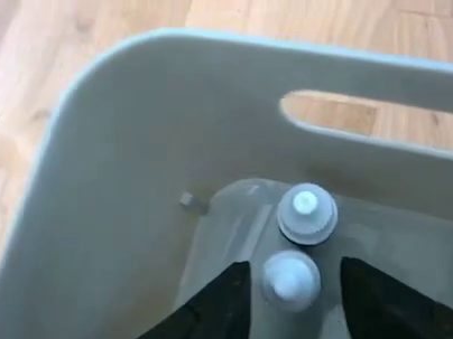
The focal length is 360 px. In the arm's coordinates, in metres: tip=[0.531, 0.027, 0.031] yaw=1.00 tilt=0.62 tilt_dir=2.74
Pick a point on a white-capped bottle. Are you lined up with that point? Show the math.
White-capped bottle: pixel (290, 278)
Where the gripper would land if lowered straight down: (293, 268)
Gap right in the picture ≈ -0.001 m
Gap up in the picture ≈ -0.003 m
Picture right, in the arm's axes = (cos(yaw), sin(yaw)) = (cos(1.00), sin(1.00)) = (0.540, 0.841)
Picture up, in the arm's axes = (-sin(yaw), cos(yaw)) = (-0.841, 0.540)
Move = gap right × picture right + gap up × picture up = -0.001 × (0.540, 0.841) + (-0.003) × (-0.841, 0.540) = (0.002, -0.002) m
Goal = tip + move = (0.531, 0.027) + (0.002, -0.002) = (0.533, 0.025) m
Length of the move = √(0.002² + (-0.002)²) = 0.003 m
Lined up (within 0.02 m)? 0.003 < 0.02, so yes
